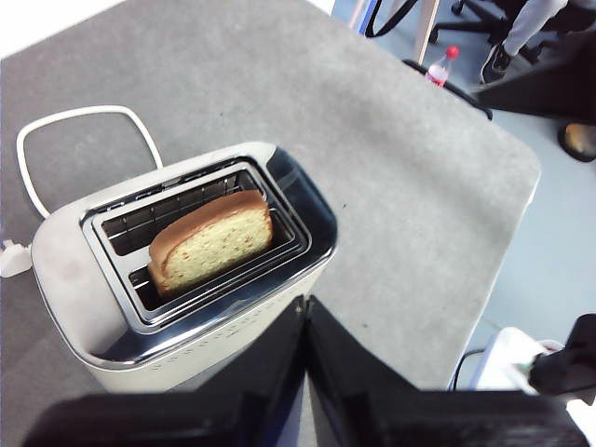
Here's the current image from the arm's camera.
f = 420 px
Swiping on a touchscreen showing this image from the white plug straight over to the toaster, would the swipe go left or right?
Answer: right
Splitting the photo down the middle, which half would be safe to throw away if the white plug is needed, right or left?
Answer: right
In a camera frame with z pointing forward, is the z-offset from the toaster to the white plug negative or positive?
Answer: positive
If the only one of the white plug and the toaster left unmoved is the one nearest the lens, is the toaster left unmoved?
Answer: yes
